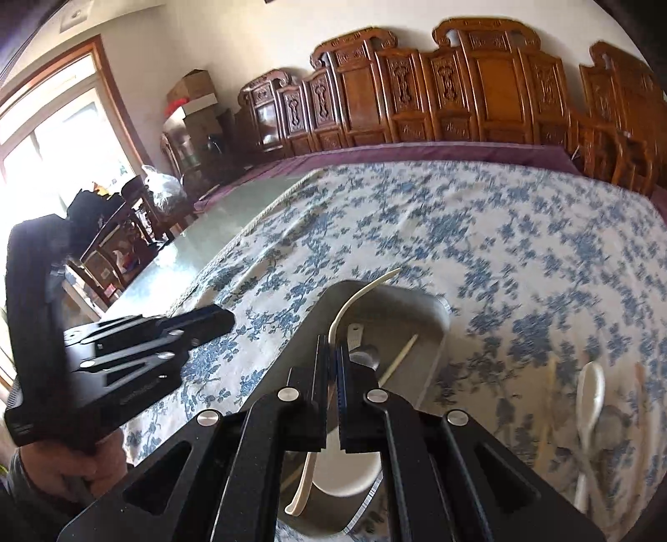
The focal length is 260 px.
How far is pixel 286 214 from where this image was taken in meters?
0.550

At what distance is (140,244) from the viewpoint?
39.18 inches

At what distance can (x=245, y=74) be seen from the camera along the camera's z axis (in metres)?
1.317

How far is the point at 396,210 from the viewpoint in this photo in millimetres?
427

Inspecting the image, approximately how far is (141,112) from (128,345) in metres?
2.379

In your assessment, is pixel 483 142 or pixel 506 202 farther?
pixel 483 142

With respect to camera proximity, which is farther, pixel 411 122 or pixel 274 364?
pixel 411 122

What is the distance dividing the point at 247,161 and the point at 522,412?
80.89 inches

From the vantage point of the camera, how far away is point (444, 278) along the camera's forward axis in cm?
28.6

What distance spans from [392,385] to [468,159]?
903 millimetres

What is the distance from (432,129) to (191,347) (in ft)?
4.181

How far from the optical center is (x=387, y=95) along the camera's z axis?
1.012 m

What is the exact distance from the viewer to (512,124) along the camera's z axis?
0.757m

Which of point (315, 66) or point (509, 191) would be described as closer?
point (509, 191)

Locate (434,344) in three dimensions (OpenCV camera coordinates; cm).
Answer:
(9.7, 6.0, 22.6)

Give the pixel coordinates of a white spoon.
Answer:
(592, 392)

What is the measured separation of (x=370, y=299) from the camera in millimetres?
252

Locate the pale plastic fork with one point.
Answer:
(354,298)

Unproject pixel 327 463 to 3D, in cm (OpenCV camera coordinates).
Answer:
(-0.4, 14.6, 16.9)
